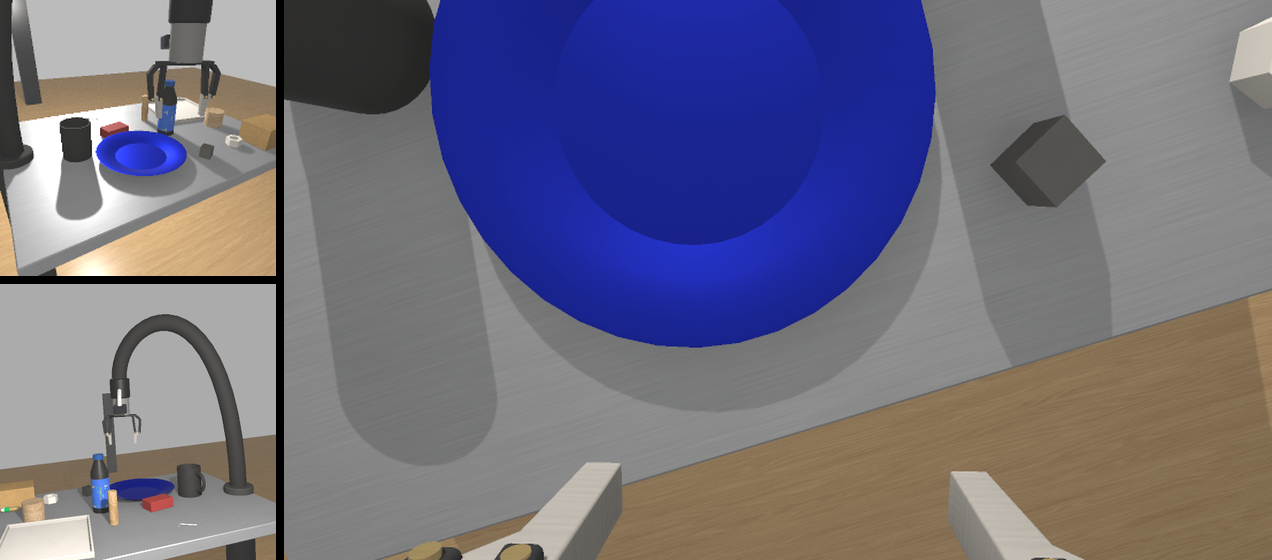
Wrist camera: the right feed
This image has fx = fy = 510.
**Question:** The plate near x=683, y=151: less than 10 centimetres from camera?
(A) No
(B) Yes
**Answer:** (A) No

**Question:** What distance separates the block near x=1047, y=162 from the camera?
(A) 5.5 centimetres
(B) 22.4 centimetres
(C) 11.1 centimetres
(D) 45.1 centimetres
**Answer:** (B) 22.4 centimetres

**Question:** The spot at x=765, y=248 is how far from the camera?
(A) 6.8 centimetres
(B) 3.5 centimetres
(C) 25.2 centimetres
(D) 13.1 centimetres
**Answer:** (C) 25.2 centimetres

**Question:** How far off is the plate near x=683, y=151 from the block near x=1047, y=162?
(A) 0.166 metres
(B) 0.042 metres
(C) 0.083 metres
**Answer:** (A) 0.166 metres

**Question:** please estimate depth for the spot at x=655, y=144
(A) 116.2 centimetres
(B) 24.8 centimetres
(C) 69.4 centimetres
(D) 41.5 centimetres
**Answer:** (B) 24.8 centimetres

